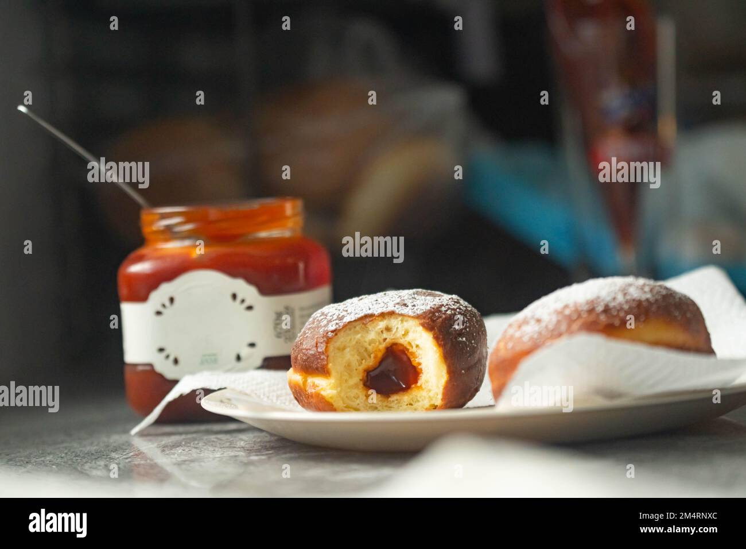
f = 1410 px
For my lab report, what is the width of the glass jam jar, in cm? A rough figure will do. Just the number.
9
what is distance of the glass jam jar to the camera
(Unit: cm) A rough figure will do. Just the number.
60
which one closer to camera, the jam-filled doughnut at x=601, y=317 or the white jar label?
jam-filled doughnut
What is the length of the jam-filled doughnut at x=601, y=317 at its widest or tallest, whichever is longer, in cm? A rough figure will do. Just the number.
8
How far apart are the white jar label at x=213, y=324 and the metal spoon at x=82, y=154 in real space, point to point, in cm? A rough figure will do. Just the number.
10
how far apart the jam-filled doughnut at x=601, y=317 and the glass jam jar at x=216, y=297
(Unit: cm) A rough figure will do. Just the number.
17
